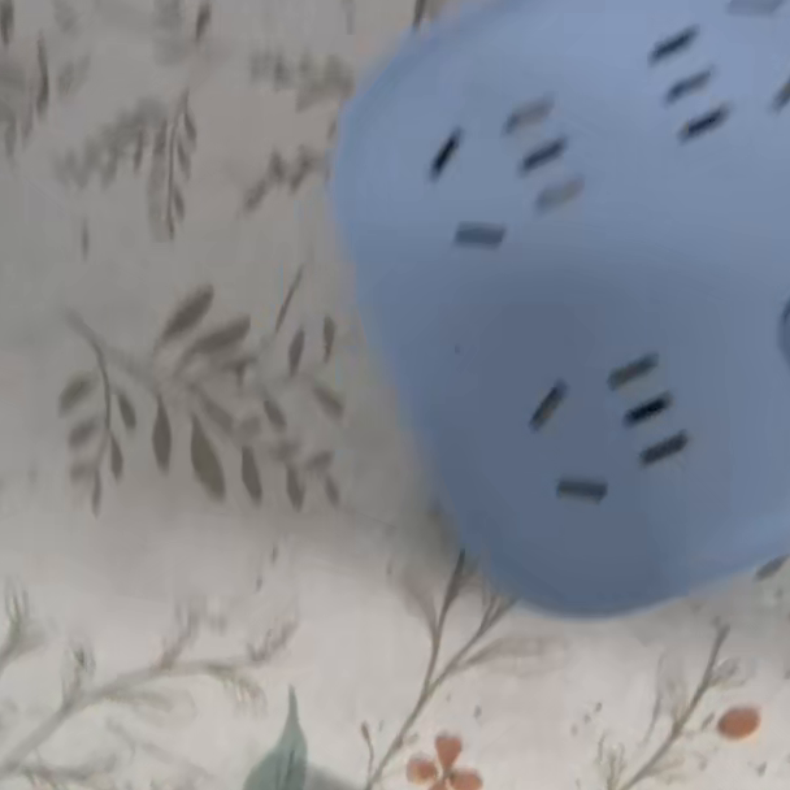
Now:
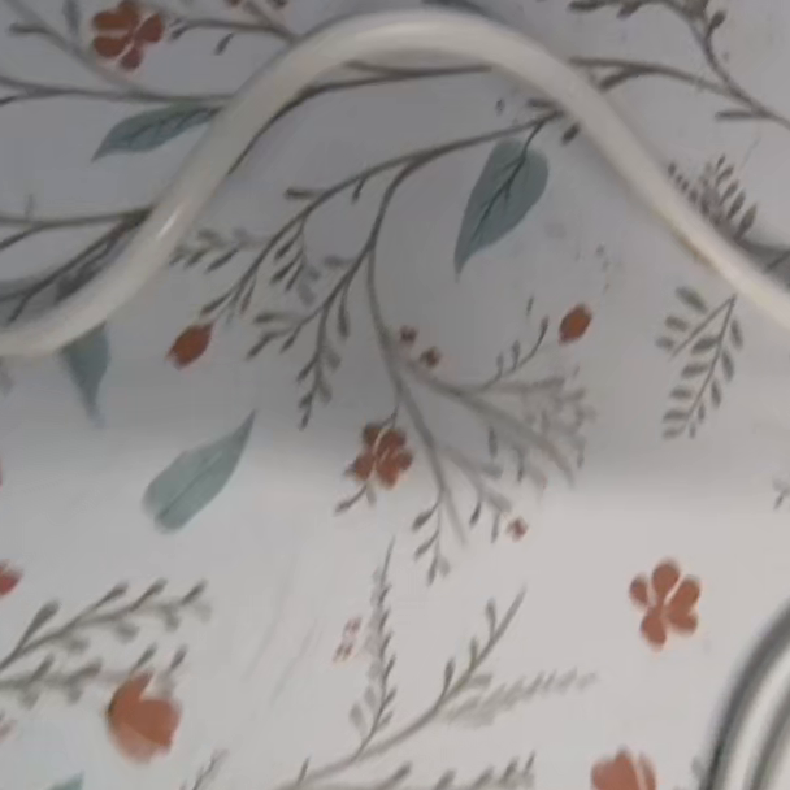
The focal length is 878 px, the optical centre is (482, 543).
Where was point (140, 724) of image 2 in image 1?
out of view
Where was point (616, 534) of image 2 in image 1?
out of view
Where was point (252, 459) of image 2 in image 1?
out of view
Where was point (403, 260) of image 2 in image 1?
out of view
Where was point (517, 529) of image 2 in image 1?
out of view
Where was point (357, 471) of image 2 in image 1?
out of view
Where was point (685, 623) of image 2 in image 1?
out of view
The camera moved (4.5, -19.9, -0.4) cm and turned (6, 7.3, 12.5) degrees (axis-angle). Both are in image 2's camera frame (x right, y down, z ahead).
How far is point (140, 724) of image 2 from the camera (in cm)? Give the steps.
In image 1: out of view, so can't triangulate
Depth by eye ≈ 19.0 cm
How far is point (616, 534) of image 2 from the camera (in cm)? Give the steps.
In image 1: out of view, so can't triangulate
Depth by eye ≈ 19.8 cm
